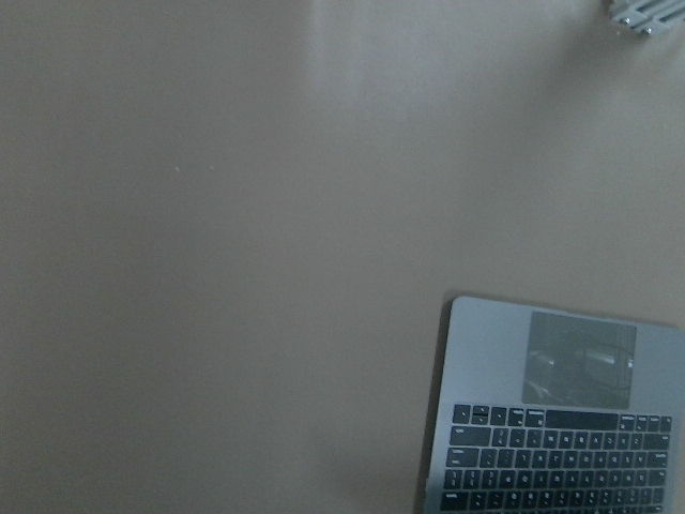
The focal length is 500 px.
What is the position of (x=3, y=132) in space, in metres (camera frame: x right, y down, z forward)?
(-0.219, -0.082, 0.320)

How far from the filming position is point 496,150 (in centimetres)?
46.0

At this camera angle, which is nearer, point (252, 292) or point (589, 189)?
point (252, 292)

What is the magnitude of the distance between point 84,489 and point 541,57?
0.528m

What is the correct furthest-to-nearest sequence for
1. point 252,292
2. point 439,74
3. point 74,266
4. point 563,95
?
point 563,95
point 439,74
point 252,292
point 74,266

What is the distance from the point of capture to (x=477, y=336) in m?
0.438

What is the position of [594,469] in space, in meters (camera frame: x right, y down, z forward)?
(0.244, 0.204, 0.482)

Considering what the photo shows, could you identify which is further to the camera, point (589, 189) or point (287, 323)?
point (589, 189)

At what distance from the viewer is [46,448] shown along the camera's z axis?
12.74 inches

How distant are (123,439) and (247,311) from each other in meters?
0.120

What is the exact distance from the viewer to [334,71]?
1.327 feet

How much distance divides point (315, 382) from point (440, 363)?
0.114 meters

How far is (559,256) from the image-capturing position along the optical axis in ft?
1.588

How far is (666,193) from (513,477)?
347mm

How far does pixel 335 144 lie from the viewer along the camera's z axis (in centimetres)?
40.3

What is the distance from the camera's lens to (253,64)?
0.380 meters

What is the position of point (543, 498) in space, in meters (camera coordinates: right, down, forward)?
(0.184, 0.220, 0.458)

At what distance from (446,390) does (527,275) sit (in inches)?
5.34

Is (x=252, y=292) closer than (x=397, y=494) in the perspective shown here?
Yes

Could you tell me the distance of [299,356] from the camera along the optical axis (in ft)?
1.270

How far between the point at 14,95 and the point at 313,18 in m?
0.222

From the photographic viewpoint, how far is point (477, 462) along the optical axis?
43.3cm

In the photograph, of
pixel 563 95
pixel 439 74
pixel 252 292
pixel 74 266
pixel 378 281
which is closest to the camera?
pixel 74 266
